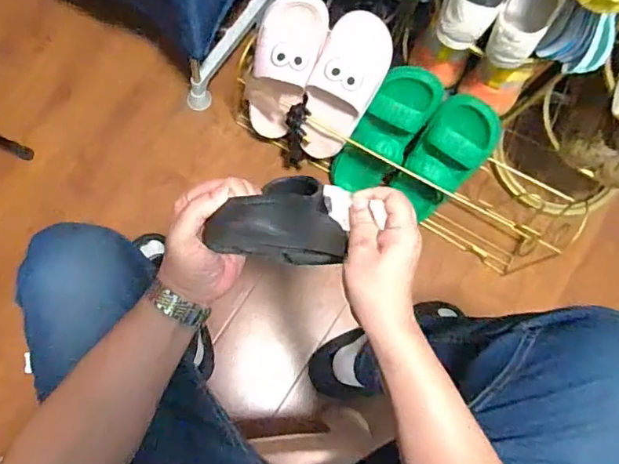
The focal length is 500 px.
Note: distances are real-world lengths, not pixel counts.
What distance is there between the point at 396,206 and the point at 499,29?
38.2 centimetres

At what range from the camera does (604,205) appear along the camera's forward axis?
104.5cm

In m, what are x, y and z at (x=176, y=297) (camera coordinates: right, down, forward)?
(-0.119, 0.059, 0.438)

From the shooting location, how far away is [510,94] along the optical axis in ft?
2.854

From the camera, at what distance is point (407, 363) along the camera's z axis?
1.459 ft

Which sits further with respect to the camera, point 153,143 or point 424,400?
point 153,143

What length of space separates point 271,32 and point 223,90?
24.1 cm

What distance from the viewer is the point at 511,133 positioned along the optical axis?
1.120 meters

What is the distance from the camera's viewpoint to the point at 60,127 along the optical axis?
0.952m

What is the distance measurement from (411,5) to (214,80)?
0.400 metres

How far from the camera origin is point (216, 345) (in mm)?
927

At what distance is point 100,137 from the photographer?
967mm

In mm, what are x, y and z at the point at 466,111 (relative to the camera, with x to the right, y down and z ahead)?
(246, -194, 858)

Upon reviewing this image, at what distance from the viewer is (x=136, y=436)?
0.429m

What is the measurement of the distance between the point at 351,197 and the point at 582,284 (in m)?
0.722

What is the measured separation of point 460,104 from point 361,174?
20.2cm

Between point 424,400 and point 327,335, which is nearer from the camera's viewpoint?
point 424,400

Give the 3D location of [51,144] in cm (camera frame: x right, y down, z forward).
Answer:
(-51.8, -17.6, 94.2)

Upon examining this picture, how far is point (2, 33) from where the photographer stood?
3.118 feet

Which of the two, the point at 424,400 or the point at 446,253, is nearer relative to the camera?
the point at 424,400

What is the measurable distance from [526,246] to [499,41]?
448 millimetres
